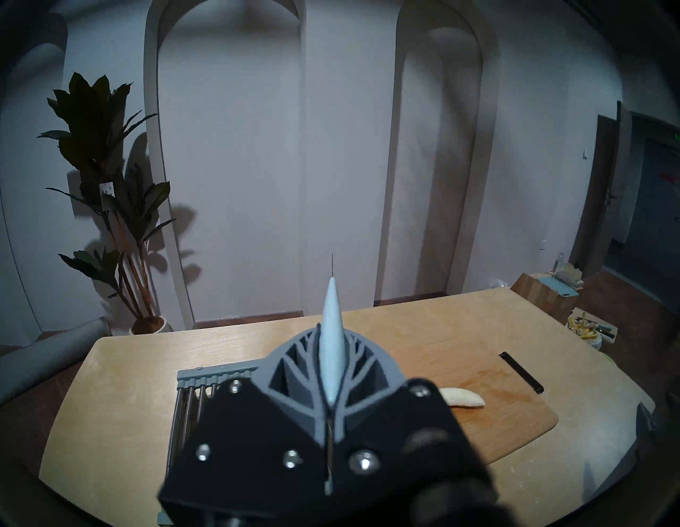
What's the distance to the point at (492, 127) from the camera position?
Its depth is about 5.2 ft.
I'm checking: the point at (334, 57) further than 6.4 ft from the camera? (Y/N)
N.
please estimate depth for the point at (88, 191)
Looks like 3.2 ft.
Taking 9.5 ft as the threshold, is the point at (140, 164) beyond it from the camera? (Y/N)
N.
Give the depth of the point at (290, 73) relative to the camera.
Depth: 4.4 ft.
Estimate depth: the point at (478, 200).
The camera is 6.0 ft from the point at (478, 200).
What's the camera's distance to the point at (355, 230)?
Around 5.4 ft.
